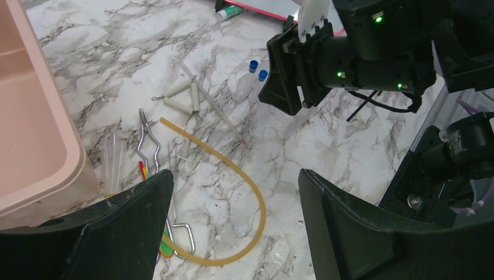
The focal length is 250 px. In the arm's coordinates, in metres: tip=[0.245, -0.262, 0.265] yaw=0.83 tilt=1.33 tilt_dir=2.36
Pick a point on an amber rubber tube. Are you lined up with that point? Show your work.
Amber rubber tube: pixel (213, 262)
Spot straight below the gripper: (210, 230)
Offset right in the picture ≈ 0.006 m
Offset up in the picture ≈ -0.043 m
Picture right, in the arm's axes = (cos(yaw), sin(yaw)) = (cos(0.83), sin(0.83)) = (0.675, 0.738)
Picture up, in the arm's axes = (-sin(yaw), cos(yaw)) = (-0.738, 0.675)
Move = offset right × picture right + offset up × picture up = 0.006 × (0.675, 0.738) + (-0.043) × (-0.738, 0.675) = (0.036, -0.025) m
Target = tip + move = (0.245, -0.262) + (0.036, -0.025) = (0.281, -0.287) m
Length of the move = √(0.036² + (-0.025)²) = 0.044 m
Lined up (within 0.02 m)? 0.044 ≥ 0.02, so no
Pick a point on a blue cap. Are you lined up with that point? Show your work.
Blue cap: pixel (253, 66)
Spot straight below the gripper: (210, 230)
Offset right in the picture ≈ 0.044 m
Offset up in the picture ≈ 0.232 m
Picture right, in the arm's axes = (cos(yaw), sin(yaw)) = (cos(0.83), sin(0.83)) = (0.675, 0.738)
Picture up, in the arm's axes = (-sin(yaw), cos(yaw)) = (-0.738, 0.675)
Move = offset right × picture right + offset up × picture up = 0.044 × (0.675, 0.738) + 0.232 × (-0.738, 0.675) = (-0.142, 0.189) m
Target = tip + move = (0.245, -0.262) + (-0.142, 0.189) = (0.103, -0.073) m
Length of the move = √((-0.142)² + 0.189²) = 0.236 m
Lined up (within 0.02 m)? 0.236 ≥ 0.02, so no
